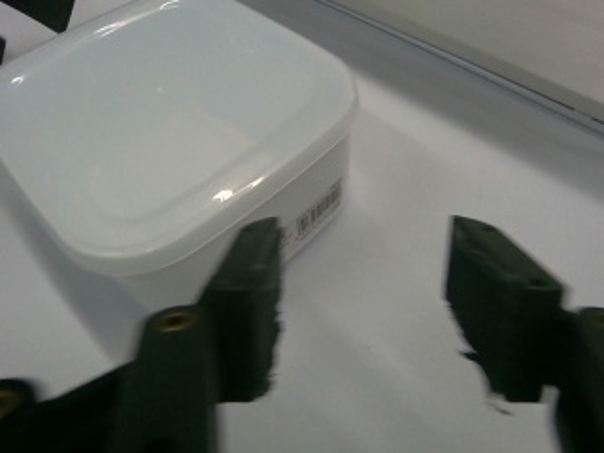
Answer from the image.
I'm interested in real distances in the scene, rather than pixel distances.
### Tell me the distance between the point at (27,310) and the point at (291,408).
122 millimetres

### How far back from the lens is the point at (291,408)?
150 millimetres

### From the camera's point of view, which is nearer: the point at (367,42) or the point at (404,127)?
the point at (404,127)

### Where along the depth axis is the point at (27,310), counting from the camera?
182 millimetres

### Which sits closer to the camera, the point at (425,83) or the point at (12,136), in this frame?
the point at (12,136)

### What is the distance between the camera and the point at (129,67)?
165 millimetres

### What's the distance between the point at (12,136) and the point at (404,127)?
174 millimetres

